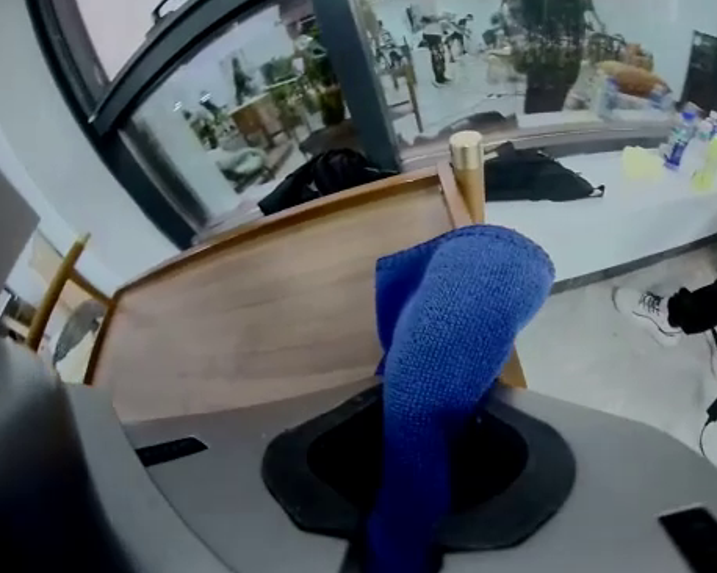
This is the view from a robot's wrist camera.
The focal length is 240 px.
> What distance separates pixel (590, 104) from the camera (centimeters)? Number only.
40.6
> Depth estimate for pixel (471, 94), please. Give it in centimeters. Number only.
51.5
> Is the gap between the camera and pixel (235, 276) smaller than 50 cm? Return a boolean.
True
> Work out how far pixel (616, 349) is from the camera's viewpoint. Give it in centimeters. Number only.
44.4
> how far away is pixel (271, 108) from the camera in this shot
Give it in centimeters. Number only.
61.7
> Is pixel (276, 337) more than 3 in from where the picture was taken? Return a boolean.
True
